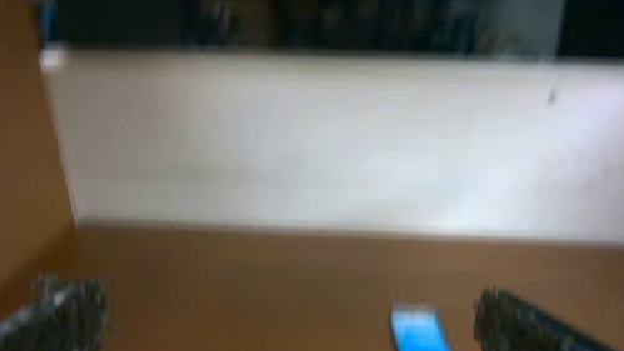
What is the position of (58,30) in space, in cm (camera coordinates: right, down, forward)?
(-58.4, -33.4, 89.9)

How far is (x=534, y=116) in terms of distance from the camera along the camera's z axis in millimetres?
852

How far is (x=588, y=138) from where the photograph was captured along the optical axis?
0.866 meters

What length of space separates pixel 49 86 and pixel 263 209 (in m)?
0.533

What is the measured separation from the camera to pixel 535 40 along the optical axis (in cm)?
86.8

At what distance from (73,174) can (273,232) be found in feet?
1.587

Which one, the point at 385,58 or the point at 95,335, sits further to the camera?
the point at 385,58

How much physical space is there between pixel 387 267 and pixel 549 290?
304 millimetres

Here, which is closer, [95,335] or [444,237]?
[95,335]

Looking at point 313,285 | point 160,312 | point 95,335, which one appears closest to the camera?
point 95,335

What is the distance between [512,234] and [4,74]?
3.618 ft

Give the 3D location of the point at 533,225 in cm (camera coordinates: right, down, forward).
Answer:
(50.5, 11.4, 94.4)

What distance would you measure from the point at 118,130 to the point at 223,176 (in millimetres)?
252

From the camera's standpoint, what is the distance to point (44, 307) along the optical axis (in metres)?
0.075

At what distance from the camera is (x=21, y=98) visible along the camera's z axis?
0.761m

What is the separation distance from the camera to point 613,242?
958mm

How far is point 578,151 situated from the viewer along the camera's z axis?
0.878m

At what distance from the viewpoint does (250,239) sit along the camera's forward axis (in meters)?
0.903

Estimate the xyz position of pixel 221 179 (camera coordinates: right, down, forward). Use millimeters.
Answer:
(-205, 8, 917)

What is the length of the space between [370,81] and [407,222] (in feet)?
1.107

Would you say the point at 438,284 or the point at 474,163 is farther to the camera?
the point at 474,163

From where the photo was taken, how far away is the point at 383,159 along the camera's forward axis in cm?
89.2

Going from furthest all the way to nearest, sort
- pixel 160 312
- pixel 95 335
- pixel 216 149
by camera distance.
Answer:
pixel 216 149, pixel 160 312, pixel 95 335
